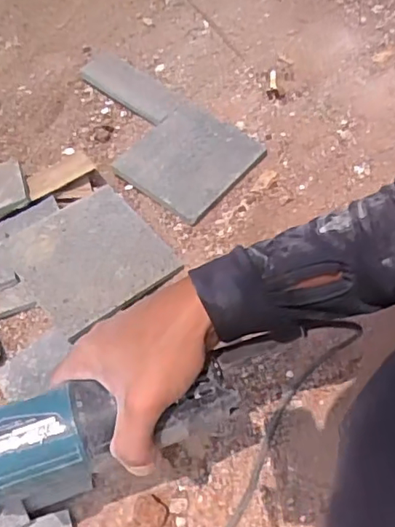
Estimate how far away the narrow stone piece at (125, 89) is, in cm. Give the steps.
Opposite edges: (89, 61), (171, 112)
Physical size ≈ 13.9 cm
Apparent size = √((171 - 89)² + (112 - 61)²) = 97 px
Focal length ≈ 560 px
Depth = focal length × physical size / apparent size = 560 × 13.9 / 97 = 80.2 cm
